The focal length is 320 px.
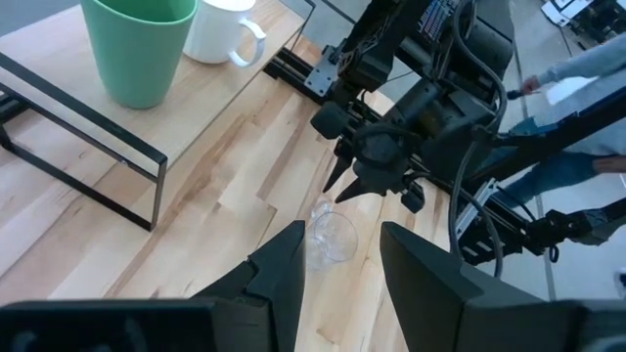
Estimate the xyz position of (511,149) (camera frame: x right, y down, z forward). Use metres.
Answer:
(0.409, -0.064, 0.658)

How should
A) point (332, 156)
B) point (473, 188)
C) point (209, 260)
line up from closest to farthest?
point (209, 260)
point (332, 156)
point (473, 188)

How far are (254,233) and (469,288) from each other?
44.9 cm

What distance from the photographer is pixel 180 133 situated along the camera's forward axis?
34.2 cm

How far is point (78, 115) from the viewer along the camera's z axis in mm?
290

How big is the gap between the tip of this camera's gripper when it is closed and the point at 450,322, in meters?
0.051

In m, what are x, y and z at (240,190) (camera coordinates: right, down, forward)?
(-0.122, 0.017, 0.512)

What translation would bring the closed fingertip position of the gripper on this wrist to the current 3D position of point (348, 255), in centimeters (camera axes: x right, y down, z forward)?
(4.7, 11.3, 43.9)

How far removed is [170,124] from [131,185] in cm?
15.4

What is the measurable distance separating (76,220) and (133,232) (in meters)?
0.065

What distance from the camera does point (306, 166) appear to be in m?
0.600

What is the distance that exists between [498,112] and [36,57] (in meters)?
0.453

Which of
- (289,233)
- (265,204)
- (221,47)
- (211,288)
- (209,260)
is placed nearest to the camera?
(211,288)

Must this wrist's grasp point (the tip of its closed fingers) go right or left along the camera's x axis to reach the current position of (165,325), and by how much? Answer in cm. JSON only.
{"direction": "left", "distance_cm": 2.7}

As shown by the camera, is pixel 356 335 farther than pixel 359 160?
Yes

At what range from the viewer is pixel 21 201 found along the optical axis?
37.2 cm

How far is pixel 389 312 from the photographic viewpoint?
1.749ft

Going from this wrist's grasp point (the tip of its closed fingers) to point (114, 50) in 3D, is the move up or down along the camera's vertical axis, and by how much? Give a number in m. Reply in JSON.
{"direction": "up", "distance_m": 0.126}

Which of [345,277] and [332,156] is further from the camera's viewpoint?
[332,156]

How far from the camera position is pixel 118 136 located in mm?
278

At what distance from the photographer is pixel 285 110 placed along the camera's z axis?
64.4 cm

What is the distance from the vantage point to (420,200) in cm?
40.8

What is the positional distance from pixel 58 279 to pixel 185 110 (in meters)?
0.238

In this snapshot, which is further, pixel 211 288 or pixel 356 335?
pixel 356 335

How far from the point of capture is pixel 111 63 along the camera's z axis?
10.81 inches

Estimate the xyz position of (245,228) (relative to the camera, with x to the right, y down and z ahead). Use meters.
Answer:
(-0.108, 0.075, 0.485)

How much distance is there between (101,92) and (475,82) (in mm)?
387
